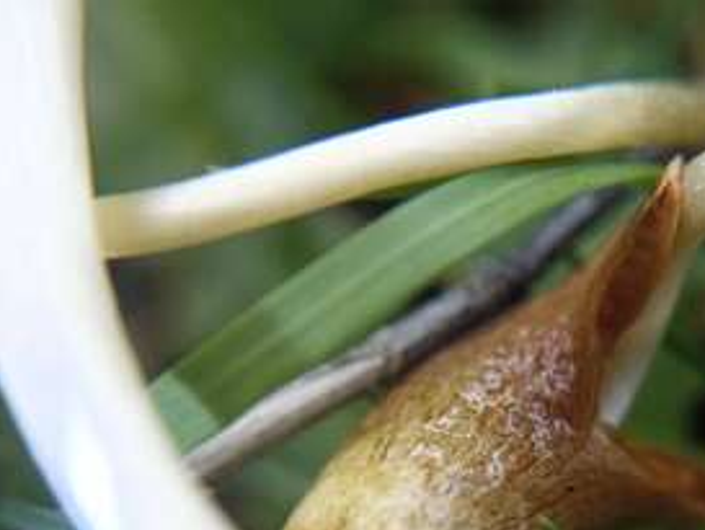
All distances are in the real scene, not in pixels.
Q1. What's the as-the-crow-flies distance from the point at (55, 275) to the point at (337, 510)? Roughly is fine.
A1. 1 cm

Q2. What's the as-the-crow-flies distance from the brown pod at (494, 469) to the point at (639, 122)? Roughly is fine.
A2. 1 cm

Q3. From the camera, how far is the brown pod at (494, 469)?
(1) 7 cm (2) 15 cm (3) 70 cm (4) 32 cm
A3. 1

Q4. Given 3.7 cm, is the green leaf at (360, 288) nearer the camera than that?
(1) No (2) Yes
A4. 1

Q5. How far into the scene is the point at (450, 146), counting from the camera?
(1) 7 cm (2) 22 cm (3) 12 cm
A5. 1

Q6. Depth reading at the point at (55, 275)?
(1) 4 cm (2) 3 cm (3) 8 cm (4) 6 cm
A6. 4

Q7. I want to know how far the point at (337, 510) is from the camera.
(1) 2 cm (2) 3 cm (3) 13 cm (4) 7 cm
A7. 4

Q8. What's the camera's distance to the point at (639, 122)?
(1) 29 cm (2) 11 cm (3) 7 cm (4) 18 cm
A8. 3

